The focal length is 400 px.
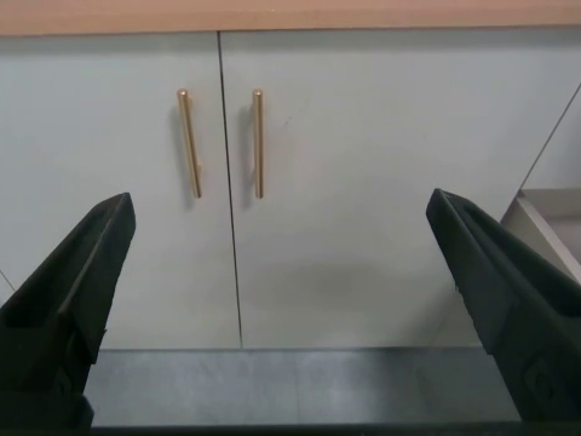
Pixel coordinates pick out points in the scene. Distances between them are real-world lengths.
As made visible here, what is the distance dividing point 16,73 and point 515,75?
1.816 feet

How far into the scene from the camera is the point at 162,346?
841 millimetres

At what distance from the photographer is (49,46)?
1.277ft

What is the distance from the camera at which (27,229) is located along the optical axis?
0.564m

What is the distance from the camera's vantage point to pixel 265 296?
0.734m

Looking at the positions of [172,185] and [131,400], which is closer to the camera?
[172,185]

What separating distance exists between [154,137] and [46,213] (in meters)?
0.221

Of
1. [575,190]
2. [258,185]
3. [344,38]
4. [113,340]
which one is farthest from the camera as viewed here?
[113,340]

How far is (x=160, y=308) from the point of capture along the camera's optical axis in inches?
28.97

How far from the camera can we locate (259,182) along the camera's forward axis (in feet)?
1.664

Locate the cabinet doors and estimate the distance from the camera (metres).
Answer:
(225,193), 0.552 metres

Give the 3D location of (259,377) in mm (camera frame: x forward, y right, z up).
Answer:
(944, -77, -382)

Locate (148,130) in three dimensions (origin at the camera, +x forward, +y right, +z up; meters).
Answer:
(0.469, -0.174, 0.107)

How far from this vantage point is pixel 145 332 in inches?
31.30

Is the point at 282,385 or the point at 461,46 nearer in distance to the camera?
the point at 461,46

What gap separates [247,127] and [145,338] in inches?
21.74

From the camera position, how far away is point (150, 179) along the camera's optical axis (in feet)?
1.717

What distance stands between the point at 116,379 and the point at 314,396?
469 mm
